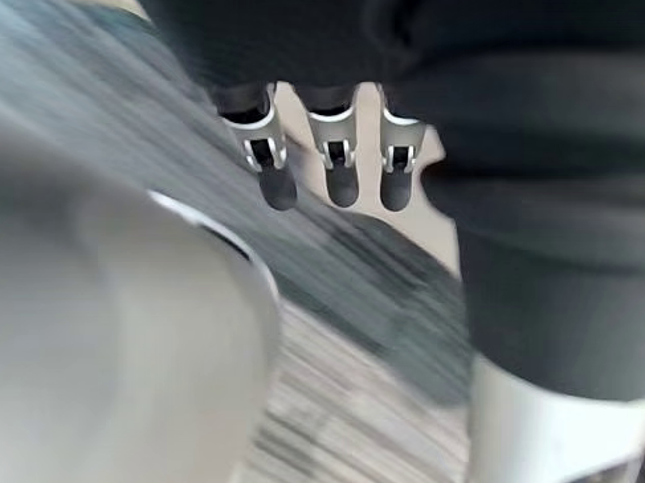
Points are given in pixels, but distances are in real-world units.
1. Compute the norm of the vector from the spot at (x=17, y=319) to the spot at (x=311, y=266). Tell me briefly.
52.9 cm or so.
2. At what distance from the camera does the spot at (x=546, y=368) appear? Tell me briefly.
Roughly 6.8 cm.
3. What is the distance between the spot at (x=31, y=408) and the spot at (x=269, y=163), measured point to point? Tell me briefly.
Somewhere around 11.3 cm.
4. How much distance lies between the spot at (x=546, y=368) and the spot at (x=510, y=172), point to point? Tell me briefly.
Around 3.6 cm, point to point.
